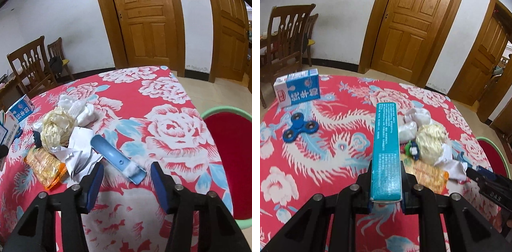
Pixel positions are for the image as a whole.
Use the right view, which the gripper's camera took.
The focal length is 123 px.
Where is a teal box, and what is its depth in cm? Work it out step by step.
Location: (386, 152)
Opposite edges: (372, 153), (399, 152)
Size in pixels = √((399 - 372)² + (153 - 152)²) = 27 px
Physical size ≈ 2.0 cm
Depth = focal length · physical size / size in pixels = 123 · 2.0 / 27 = 9.1 cm
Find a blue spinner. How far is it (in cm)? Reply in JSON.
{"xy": [299, 127], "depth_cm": 17.5}
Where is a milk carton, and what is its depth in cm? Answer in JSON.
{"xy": [297, 87], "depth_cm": 19.6}
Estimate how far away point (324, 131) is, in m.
0.197
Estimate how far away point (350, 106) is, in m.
0.256
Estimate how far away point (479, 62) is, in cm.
133.2
